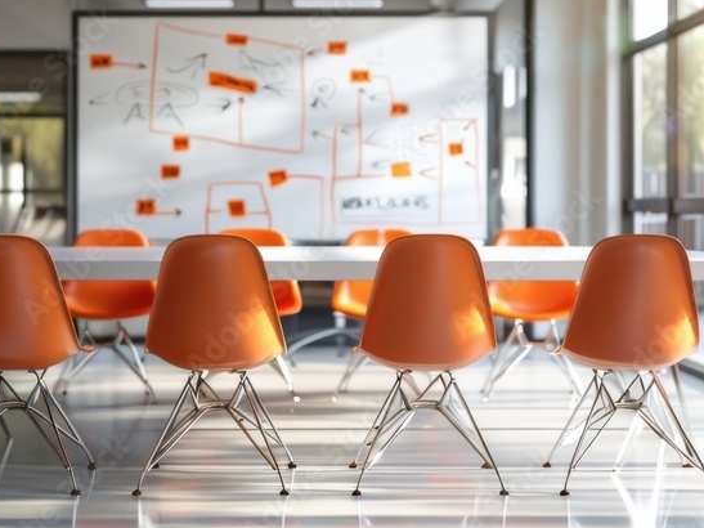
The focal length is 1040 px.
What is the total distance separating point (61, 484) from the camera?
361cm

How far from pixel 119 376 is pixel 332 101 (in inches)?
92.1

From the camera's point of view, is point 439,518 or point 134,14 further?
point 134,14

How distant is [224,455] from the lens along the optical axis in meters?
4.06

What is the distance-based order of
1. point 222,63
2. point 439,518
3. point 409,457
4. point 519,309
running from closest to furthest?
point 439,518 < point 409,457 < point 519,309 < point 222,63

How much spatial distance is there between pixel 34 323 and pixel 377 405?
1.99 meters

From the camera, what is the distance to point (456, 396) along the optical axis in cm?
523

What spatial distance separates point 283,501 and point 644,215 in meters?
4.10

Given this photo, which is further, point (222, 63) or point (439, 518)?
point (222, 63)

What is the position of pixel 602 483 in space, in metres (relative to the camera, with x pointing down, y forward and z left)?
(0.75, 3.59, -0.86)

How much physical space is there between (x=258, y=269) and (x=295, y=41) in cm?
374

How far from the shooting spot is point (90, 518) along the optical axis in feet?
10.5

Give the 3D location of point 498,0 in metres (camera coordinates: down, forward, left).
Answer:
(-1.80, 7.04, -1.00)

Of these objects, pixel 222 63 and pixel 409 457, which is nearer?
pixel 409 457

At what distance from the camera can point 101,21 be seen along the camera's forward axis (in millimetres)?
6971

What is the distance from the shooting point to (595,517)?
320cm

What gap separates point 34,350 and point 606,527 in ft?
6.49

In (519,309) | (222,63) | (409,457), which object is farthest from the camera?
(222,63)

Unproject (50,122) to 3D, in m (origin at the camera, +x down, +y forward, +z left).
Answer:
(-0.95, 7.03, 2.02)

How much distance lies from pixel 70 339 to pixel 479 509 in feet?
4.99

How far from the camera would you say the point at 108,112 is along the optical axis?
695 centimetres

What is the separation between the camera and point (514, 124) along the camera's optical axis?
23.3 ft

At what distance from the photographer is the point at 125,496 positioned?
3471 millimetres
